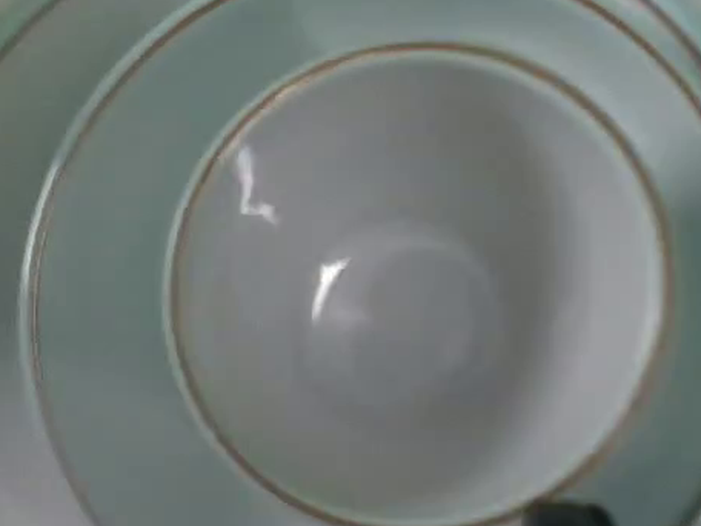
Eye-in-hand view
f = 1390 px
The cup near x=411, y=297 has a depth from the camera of twenty-seven centimetres.
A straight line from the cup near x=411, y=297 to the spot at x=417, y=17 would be five centimetres long.
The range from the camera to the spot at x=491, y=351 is twenty-seven centimetres.
